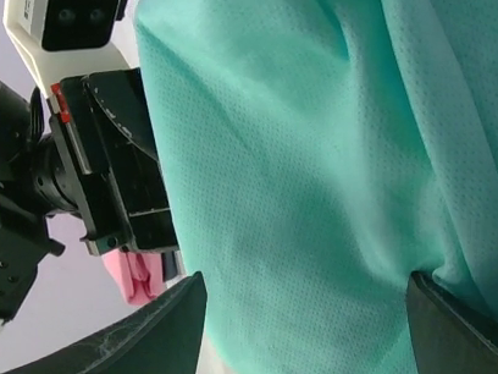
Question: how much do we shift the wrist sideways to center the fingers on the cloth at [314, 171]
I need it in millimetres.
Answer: right 3

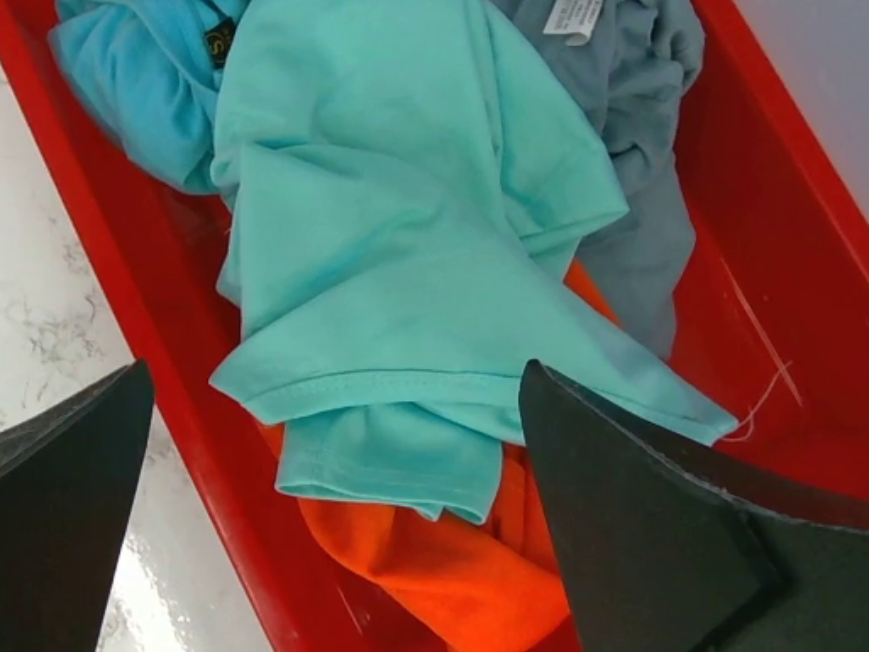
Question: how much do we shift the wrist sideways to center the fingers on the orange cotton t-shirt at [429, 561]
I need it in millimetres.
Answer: right 37

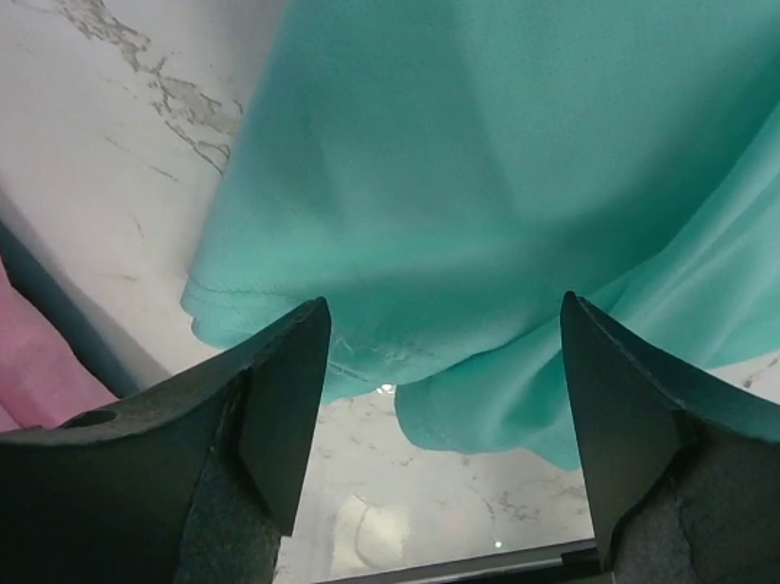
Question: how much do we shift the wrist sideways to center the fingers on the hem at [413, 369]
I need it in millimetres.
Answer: left 10

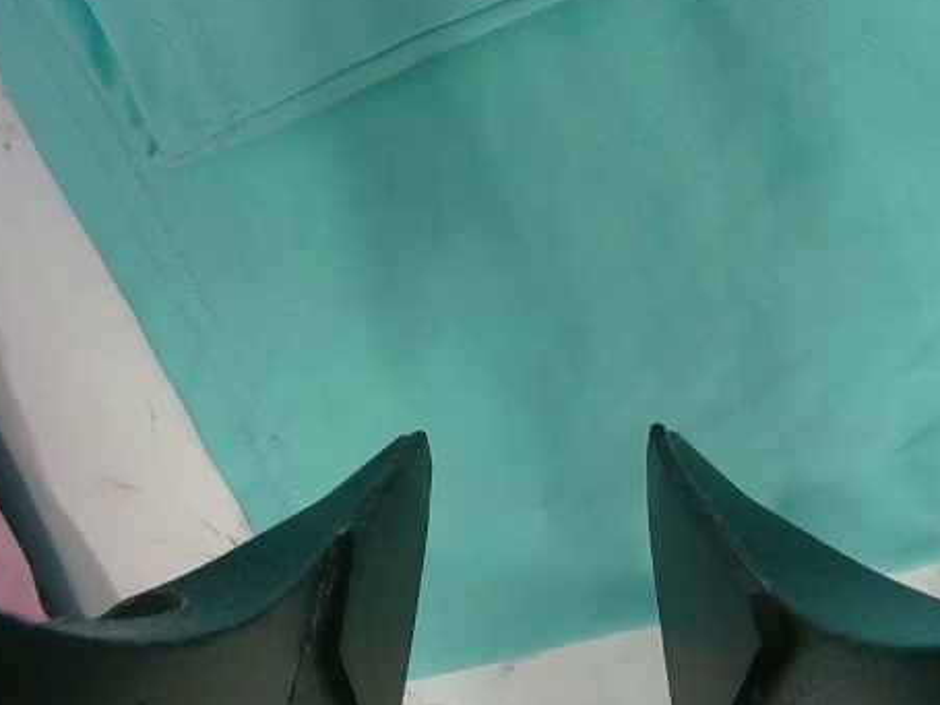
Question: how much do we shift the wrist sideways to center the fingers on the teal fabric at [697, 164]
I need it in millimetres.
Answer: right 37

